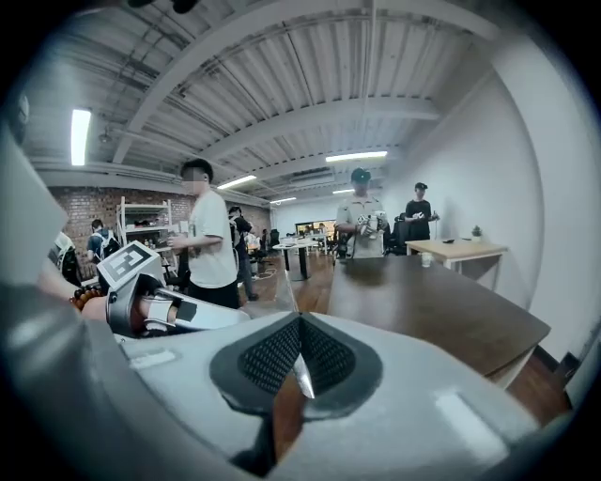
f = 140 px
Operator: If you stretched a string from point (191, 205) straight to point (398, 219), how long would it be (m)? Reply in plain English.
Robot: Roughly 5.64 metres.
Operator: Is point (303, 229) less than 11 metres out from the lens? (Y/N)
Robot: Y.
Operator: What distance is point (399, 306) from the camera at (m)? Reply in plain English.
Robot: 0.48 metres or so.
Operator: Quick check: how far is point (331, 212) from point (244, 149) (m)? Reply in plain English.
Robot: roughly 3.30 metres
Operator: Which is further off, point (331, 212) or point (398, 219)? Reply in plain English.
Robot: Point (331, 212) is the more distant one.
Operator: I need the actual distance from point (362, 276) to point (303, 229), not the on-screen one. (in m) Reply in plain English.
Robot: Straight line: 4.40 metres.
